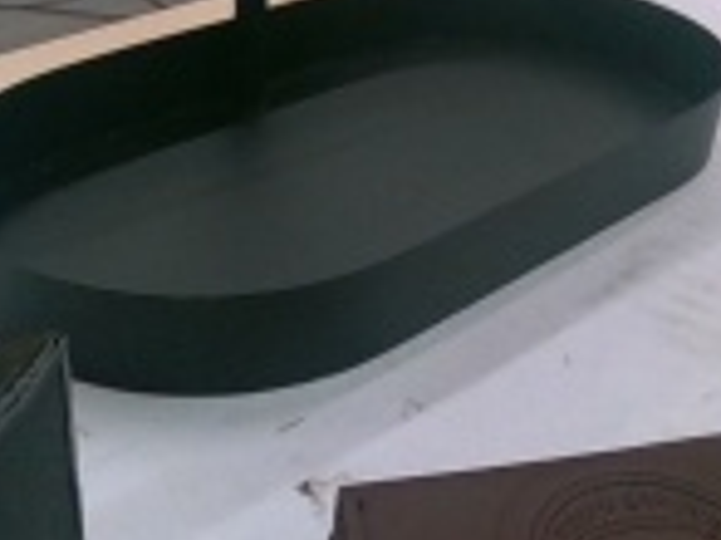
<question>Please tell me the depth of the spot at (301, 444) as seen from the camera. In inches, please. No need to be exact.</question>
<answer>10</answer>
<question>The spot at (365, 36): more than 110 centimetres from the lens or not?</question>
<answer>no</answer>
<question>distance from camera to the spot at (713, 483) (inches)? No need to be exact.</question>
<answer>8</answer>
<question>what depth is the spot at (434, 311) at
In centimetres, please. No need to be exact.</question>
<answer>29</answer>
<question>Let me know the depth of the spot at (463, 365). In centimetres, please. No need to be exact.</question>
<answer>28</answer>
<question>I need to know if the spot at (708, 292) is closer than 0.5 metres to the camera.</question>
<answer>yes</answer>
